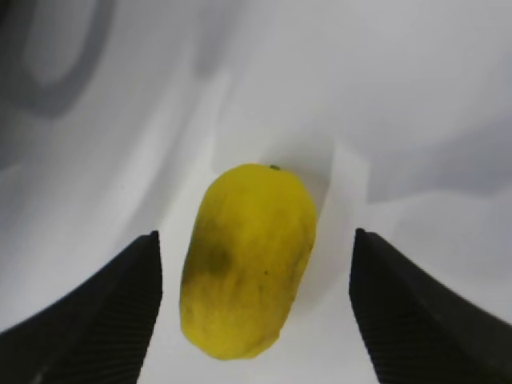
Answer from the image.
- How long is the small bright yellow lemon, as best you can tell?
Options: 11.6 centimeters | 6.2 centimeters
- 6.2 centimeters
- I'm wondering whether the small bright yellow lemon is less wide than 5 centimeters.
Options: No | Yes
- Yes
